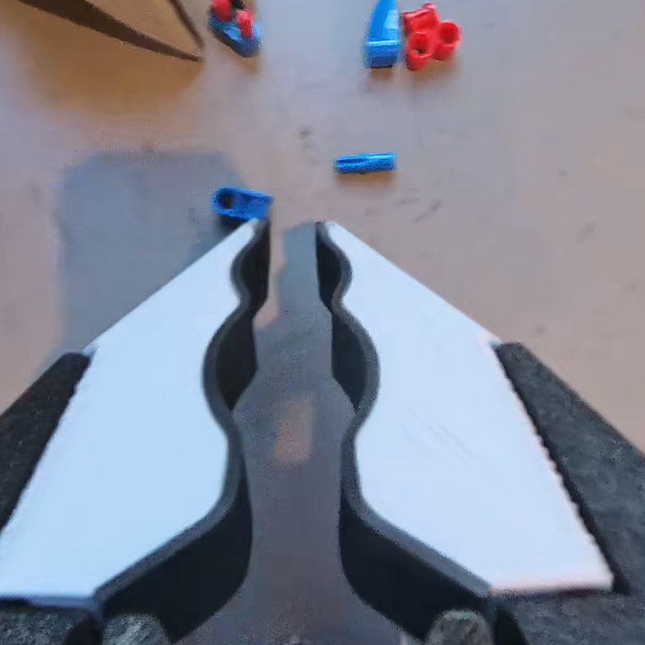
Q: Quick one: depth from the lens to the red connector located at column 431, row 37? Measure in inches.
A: 6.5 inches
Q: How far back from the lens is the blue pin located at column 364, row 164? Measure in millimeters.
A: 166 millimeters
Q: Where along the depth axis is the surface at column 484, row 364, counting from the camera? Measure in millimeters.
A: 95 millimeters
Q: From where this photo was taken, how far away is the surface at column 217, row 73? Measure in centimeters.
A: 17.0 centimeters
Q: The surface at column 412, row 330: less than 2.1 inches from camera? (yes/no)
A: no
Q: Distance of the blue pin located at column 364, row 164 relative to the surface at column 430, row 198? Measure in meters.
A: 0.021 meters
